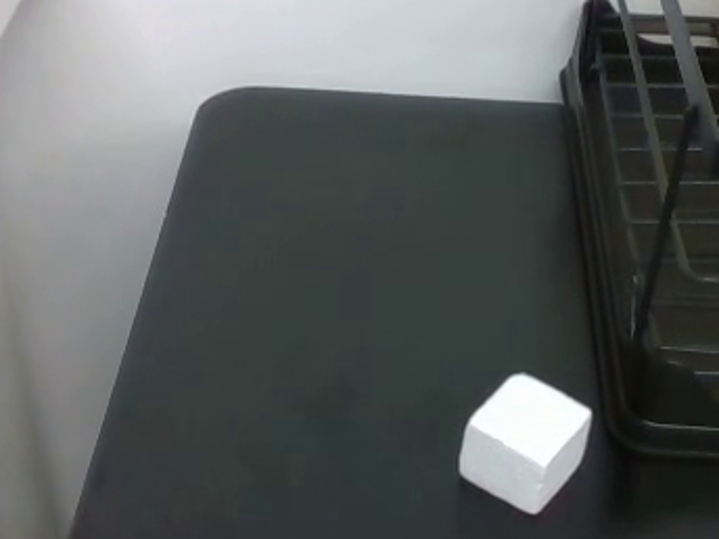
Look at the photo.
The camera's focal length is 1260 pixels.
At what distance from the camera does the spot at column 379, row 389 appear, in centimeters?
It's about 50 cm away.

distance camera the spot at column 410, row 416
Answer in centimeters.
Close to 49 cm.

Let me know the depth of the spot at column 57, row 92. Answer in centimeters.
72 cm or so.

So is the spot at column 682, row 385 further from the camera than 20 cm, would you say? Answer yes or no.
yes

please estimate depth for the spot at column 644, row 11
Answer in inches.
Approximately 27 in.

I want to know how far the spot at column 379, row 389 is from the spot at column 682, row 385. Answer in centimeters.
My estimate is 12 cm.

